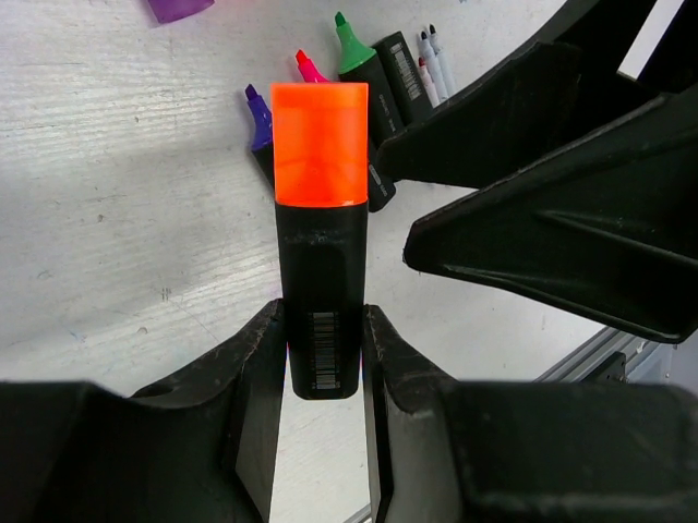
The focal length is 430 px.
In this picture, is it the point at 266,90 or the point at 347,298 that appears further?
the point at 266,90

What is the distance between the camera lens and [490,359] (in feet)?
1.247

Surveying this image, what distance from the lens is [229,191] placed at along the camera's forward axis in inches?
8.52

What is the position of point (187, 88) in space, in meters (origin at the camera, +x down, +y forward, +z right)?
(-0.082, 0.196, -0.071)

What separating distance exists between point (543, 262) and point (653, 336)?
0.037 meters

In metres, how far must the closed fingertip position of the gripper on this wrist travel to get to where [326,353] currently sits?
0.014

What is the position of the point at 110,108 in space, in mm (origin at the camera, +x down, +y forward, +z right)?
(-67, 180, -98)

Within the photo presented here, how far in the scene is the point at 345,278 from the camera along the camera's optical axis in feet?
0.428

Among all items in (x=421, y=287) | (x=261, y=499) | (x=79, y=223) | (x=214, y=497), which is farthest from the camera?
(x=421, y=287)

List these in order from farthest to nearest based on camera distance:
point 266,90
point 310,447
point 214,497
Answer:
point 310,447 > point 266,90 > point 214,497

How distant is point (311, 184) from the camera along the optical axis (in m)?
0.117

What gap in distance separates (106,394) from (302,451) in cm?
25.7

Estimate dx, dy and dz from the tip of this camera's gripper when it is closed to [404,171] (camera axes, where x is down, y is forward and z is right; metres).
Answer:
(-0.053, 0.015, 0.030)

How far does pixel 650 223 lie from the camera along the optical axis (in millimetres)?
109

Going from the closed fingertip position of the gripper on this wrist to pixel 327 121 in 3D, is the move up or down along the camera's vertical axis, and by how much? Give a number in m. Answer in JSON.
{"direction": "up", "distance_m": 0.054}

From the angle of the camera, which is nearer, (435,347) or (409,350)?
(409,350)

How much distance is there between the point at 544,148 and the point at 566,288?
67 mm

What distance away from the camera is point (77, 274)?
183 mm

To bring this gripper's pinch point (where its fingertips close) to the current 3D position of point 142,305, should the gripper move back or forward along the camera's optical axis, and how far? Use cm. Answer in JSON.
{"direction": "forward", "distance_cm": 5.2}

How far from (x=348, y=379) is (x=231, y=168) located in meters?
0.125

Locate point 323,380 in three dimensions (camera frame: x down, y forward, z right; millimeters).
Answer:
(40, 148, -6)

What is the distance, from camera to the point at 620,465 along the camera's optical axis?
0.100 ft

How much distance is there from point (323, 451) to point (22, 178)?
0.744 ft

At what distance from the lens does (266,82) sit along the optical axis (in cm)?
21.8

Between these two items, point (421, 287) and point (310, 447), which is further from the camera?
point (421, 287)

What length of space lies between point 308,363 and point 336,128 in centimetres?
7.7

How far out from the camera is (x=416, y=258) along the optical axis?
0.115 metres
